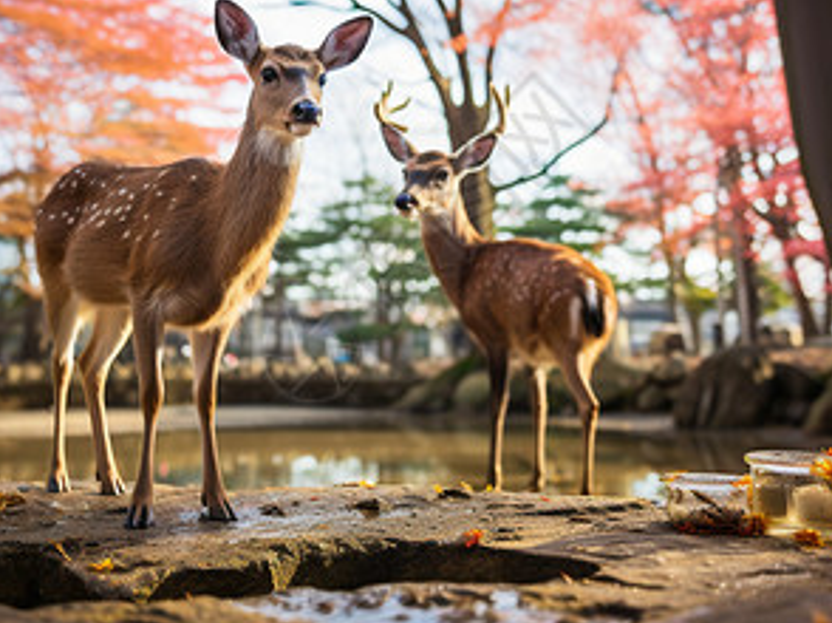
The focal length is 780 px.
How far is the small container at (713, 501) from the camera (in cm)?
251.6
